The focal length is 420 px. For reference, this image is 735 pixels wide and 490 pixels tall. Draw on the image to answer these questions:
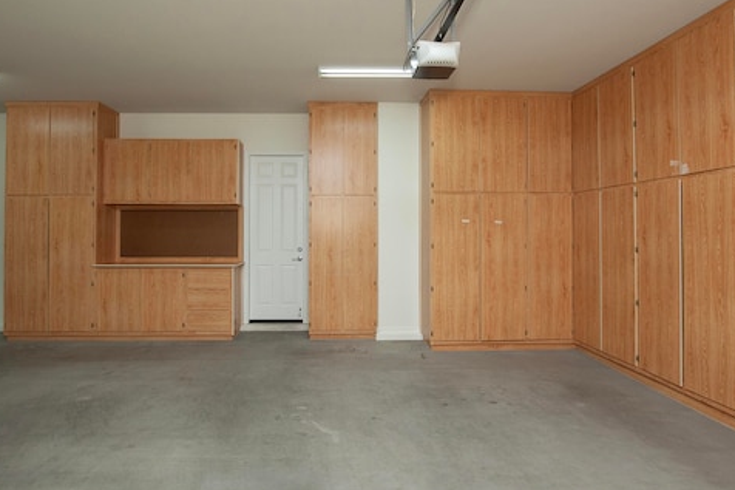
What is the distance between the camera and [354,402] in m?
3.67

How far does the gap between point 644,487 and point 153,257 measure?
19.5 ft

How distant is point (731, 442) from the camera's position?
3.12 metres

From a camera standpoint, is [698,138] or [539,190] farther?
[539,190]

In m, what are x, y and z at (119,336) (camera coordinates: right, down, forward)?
(-3.27, 1.18, 5.52)

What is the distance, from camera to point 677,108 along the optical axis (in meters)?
3.68

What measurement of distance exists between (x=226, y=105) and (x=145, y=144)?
3.97ft

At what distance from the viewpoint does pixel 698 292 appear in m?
3.57

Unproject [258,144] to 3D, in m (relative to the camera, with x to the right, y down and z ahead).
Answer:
(-1.63, -1.51, 6.16)

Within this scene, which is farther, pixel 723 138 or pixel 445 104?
pixel 445 104

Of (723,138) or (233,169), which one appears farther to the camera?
(233,169)

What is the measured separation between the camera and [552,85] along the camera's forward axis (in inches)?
198

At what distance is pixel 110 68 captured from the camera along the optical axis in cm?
425

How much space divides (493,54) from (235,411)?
156 inches

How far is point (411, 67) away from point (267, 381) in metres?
3.10

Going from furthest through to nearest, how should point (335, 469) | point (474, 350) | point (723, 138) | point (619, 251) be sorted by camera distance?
1. point (474, 350)
2. point (619, 251)
3. point (723, 138)
4. point (335, 469)

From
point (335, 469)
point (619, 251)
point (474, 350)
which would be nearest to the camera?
point (335, 469)

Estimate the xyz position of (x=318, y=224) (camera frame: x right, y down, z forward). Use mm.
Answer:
(-648, -279, 5524)

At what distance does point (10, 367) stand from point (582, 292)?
6429mm

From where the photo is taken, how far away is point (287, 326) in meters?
6.18

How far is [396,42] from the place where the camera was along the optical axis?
369cm

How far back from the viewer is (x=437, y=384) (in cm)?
413

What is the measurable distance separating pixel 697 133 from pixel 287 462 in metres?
3.96
